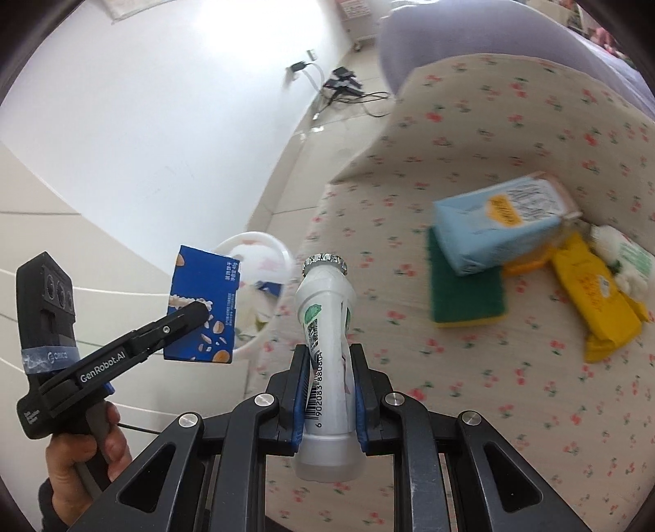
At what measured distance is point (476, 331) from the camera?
0.587ft

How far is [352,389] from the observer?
0.094 m

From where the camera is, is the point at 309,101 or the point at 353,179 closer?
the point at 353,179

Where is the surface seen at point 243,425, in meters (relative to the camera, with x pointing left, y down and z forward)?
(0.025, 0.041, 0.064)

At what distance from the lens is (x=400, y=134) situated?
8.14 inches

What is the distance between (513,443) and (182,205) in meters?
0.729

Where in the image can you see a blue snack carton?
(204, 276)

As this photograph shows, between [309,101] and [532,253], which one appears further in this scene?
[309,101]

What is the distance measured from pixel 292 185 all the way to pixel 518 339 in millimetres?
901

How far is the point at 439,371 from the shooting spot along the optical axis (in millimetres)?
179

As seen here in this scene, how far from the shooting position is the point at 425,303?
207mm

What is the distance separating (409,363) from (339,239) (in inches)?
5.87

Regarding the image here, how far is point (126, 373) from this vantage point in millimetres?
313

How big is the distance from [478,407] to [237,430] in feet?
0.579

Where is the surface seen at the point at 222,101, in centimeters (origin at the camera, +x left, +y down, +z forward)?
(33.5, -58.1, 57.6)

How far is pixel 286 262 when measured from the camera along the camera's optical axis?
12.39 inches

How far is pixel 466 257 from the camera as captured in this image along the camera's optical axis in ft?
0.476

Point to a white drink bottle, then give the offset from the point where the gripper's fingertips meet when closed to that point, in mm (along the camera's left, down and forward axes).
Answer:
[327,327], offset (2, -20, -24)

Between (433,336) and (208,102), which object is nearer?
(433,336)
